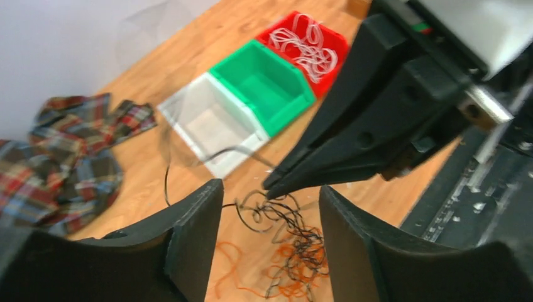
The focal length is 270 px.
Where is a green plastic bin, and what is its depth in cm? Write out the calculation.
Pixel: (263, 80)
Endpoints: (236, 51), (297, 116)
Apparent span = √((297 - 236)² + (116 - 51)²) = 89 px
Real span ≈ 18.3 cm
Distance = focal length × real span / apparent span = 270 × 18.3 / 89 = 55.5 cm
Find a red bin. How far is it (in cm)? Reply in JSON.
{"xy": [334, 41], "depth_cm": 54.7}
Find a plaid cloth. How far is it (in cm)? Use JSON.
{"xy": [61, 175], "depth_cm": 51.7}
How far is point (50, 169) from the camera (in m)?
0.524
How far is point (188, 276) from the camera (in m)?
0.092
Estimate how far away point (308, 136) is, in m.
0.163
